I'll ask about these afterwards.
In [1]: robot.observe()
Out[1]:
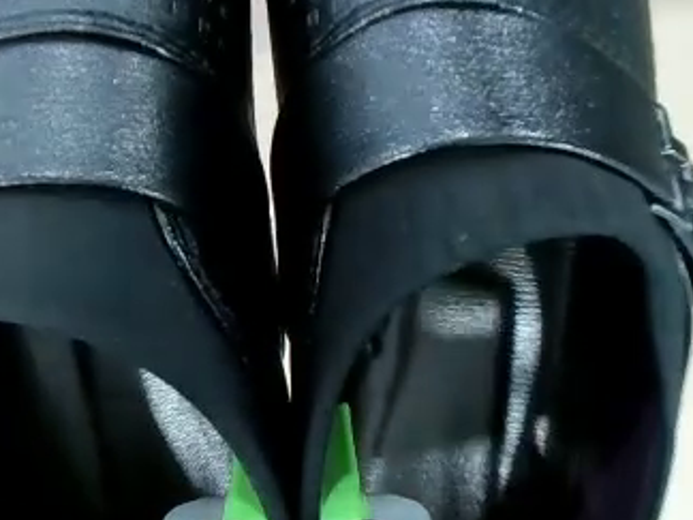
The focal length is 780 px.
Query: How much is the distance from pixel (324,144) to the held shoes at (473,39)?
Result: 2.8 centimetres
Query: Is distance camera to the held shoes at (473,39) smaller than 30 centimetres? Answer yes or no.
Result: Yes
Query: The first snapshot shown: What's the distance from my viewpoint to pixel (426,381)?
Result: 14.6 centimetres
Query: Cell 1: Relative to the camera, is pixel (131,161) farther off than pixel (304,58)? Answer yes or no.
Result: No
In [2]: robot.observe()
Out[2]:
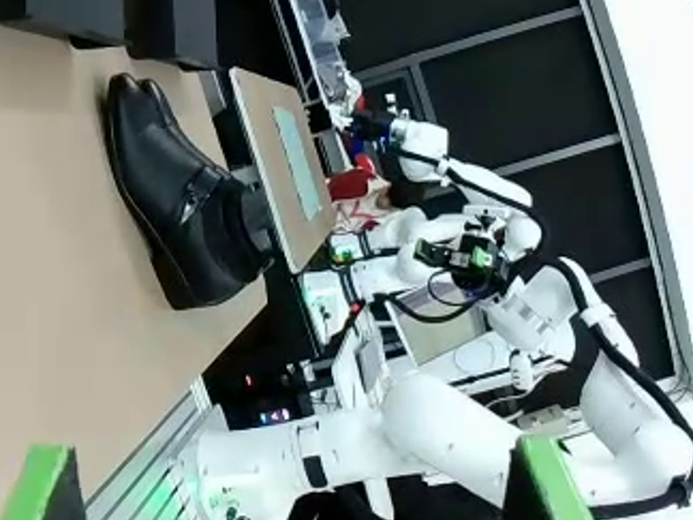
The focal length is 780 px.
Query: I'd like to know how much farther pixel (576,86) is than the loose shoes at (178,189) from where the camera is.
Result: 378.9 centimetres
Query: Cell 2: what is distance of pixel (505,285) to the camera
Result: 129.9 centimetres
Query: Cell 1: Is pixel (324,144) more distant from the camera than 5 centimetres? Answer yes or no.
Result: Yes
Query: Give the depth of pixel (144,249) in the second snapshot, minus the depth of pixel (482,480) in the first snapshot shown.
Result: 66.0 centimetres
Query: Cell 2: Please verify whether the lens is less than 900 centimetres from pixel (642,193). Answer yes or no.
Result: Yes
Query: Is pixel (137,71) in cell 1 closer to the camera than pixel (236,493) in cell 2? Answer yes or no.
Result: Yes
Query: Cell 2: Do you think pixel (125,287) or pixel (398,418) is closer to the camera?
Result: Pixel (125,287)
